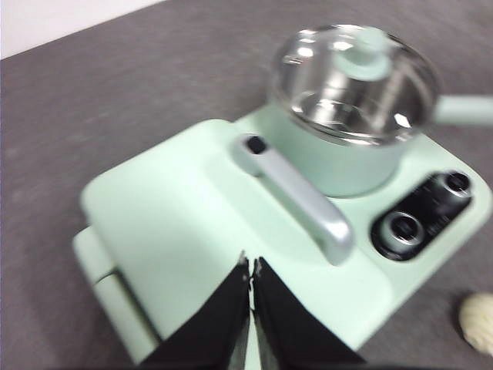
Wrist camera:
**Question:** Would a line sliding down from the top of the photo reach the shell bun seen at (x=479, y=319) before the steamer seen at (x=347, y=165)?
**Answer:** no

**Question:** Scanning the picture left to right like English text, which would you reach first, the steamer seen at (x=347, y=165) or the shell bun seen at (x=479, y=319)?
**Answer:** the steamer

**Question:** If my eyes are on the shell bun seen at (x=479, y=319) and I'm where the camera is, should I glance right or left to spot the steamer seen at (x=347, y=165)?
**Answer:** left

